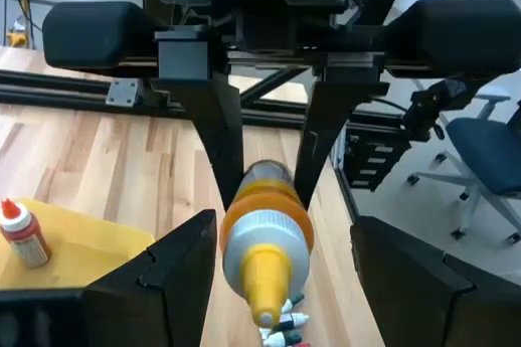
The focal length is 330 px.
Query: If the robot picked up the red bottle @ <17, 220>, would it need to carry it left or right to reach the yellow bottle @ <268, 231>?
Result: right
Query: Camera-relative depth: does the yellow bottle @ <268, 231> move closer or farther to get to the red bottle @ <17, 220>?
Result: farther
